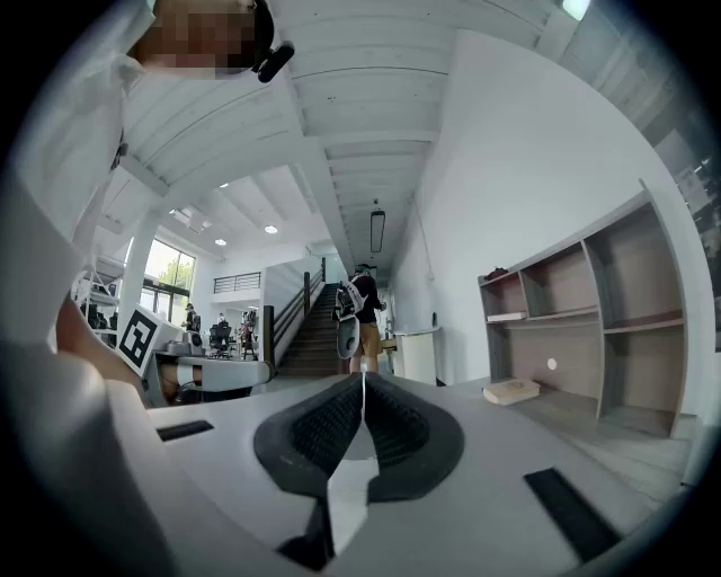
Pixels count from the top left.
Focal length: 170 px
Q1. In this picture, how far from the camera is the surface at column 292, row 175 in m? Roughly is fine.
A1. 3.1m.

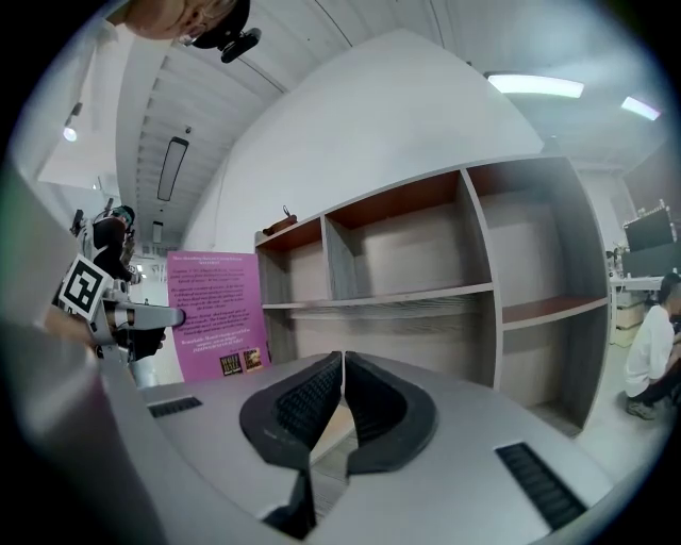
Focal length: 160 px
Q2. In this picture, how far from the camera is the surface at column 359, row 131 in m? Roughly is fine.
A2. 0.5m.

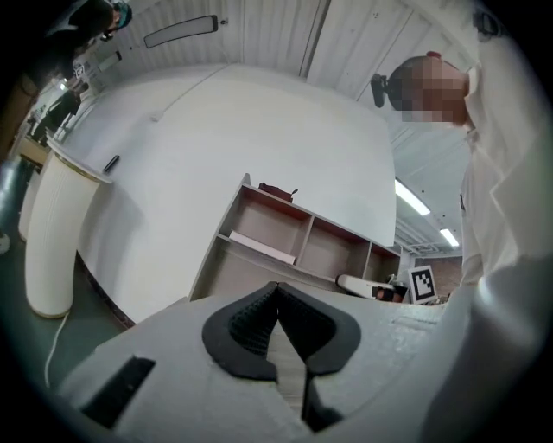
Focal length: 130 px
Q3. In this picture, how far from the camera is the surface at column 173, row 244 in m? Roughly is fine.
A3. 0.5m.

